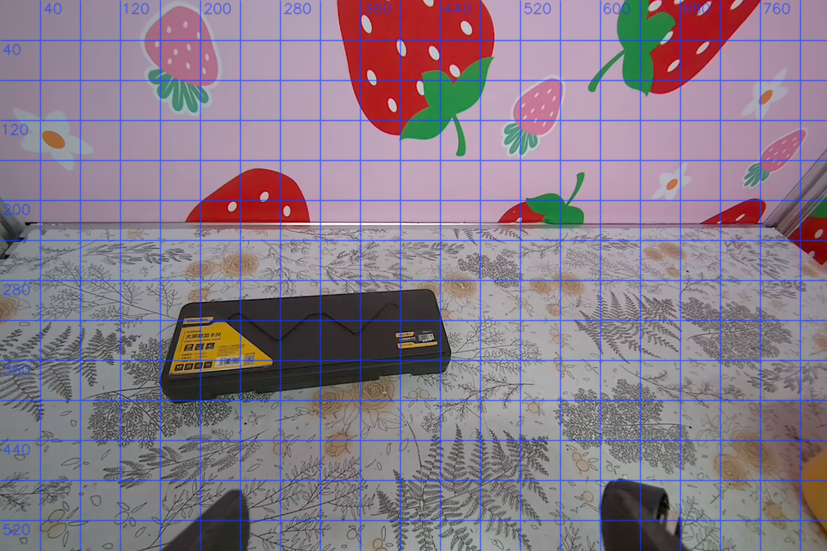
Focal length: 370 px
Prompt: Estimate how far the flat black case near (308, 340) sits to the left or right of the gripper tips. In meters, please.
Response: left 0.108

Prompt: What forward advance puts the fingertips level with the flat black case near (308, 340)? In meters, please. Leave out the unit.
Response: 0.232

